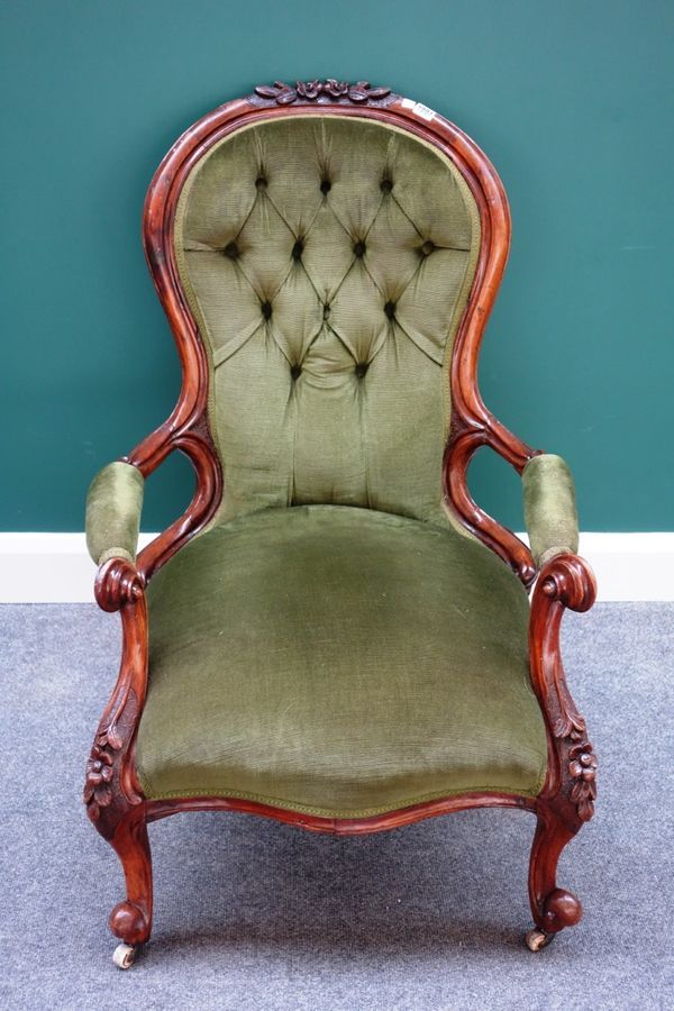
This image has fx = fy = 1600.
Prompt: How wide is the chair seat at pixel (339, 667) from the gripper's point of view? Tell me briefly.
Response: About 0.47 meters.

Prompt: Does the armchair at pixel (334, 506) measure less than 1 meter from side to side?
Response: Yep.

Prompt: Can you estimate how wide the carved walnut frame at pixel (462, 445) actually is? Answer in a sentence.
Response: It's about 0.68 meters across.

Prompt: Would a 0.2 meters slot accommodate the padded arm rest at pixel (549, 508) widthwise?
Response: Yep.

Prompt: Can you tell me whether the cabriole front leg at pixel (563, 747) or the armchair at pixel (334, 506) is closer to the camera? Answer in a sentence.
Response: The cabriole front leg is nearer.

